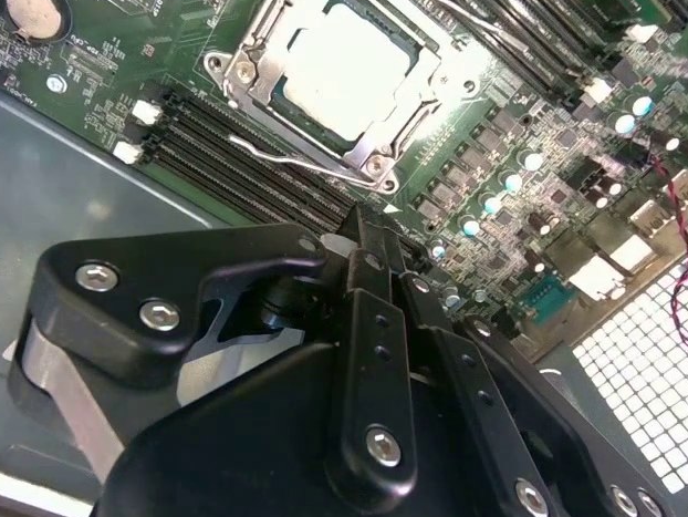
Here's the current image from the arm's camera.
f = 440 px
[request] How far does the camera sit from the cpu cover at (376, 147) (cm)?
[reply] 20.0
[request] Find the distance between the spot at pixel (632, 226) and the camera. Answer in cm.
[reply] 20.6
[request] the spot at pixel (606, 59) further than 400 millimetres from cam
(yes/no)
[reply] No
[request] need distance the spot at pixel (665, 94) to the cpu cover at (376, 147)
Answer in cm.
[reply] 13.0
